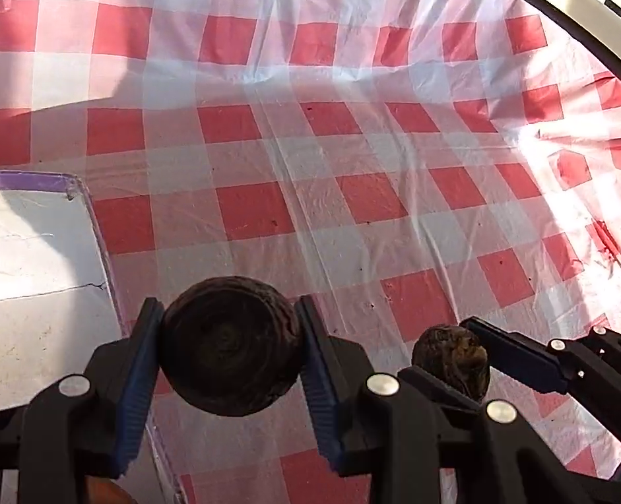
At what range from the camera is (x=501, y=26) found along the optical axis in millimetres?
470

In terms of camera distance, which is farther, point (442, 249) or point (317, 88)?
point (317, 88)

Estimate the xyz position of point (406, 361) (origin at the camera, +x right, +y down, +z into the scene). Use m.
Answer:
(0.075, 0.083, 0.298)

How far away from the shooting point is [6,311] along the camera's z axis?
23.0 cm

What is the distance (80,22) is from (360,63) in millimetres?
327

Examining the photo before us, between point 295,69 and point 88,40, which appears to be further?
point 295,69

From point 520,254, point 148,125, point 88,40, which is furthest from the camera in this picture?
point 520,254

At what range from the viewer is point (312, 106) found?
43.2 centimetres

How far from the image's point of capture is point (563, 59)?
1.390 ft

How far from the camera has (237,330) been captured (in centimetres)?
10.4

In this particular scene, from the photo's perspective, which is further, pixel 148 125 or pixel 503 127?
pixel 503 127

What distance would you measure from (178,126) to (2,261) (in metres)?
0.220

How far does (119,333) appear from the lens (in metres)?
0.250

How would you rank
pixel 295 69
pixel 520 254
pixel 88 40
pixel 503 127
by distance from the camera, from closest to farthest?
pixel 88 40
pixel 520 254
pixel 295 69
pixel 503 127

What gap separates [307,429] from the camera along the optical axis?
0.832 feet

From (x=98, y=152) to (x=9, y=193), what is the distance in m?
0.174

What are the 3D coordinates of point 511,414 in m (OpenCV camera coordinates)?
(0.045, 0.035, 0.076)

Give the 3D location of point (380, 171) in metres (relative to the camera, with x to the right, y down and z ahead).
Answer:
(0.071, -0.078, 0.400)

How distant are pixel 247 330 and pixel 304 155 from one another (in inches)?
11.99

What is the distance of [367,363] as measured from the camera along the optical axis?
9.5cm

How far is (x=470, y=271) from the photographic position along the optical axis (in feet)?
1.180

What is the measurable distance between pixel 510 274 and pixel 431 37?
31.4 cm

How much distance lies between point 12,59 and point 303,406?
1.255 ft
